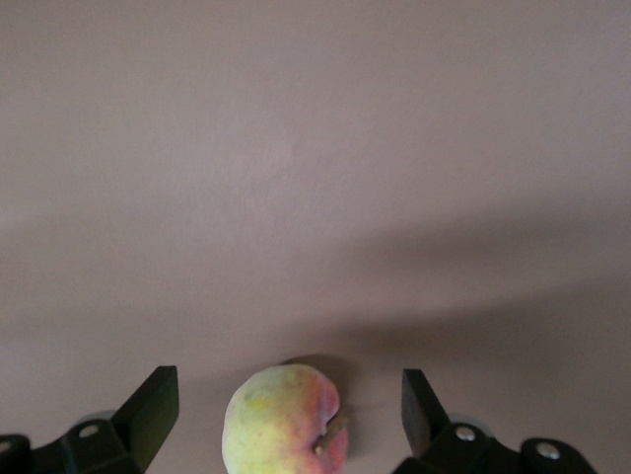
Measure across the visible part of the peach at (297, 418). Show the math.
Real size ≈ 7.5 cm
Opposite edges: (225, 418), (347, 418)
Size in the image = 347 − 225 = 122 px
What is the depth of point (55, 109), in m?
0.28
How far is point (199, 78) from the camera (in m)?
0.26
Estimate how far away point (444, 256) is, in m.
0.24
